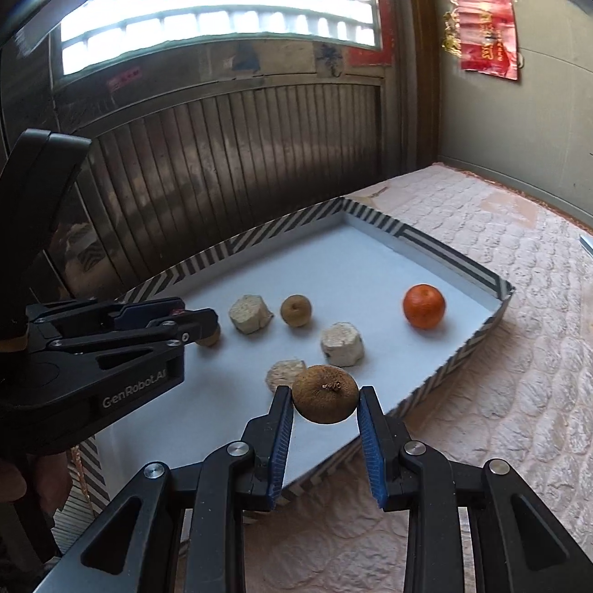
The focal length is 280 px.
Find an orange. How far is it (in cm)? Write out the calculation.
Location: (425, 305)
Endpoints: (424, 284), (424, 329)
Span in pixels = 329 − 284 = 45 px
Physical span ≈ 3.3 cm
Distance = focal length × physical span / span in pixels = 280 × 3.3 / 45 = 20.5 cm
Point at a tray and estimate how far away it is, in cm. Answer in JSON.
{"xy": [351, 258], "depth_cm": 28.2}
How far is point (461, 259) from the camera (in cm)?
22.0
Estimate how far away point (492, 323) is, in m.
0.183
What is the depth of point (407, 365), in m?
0.190
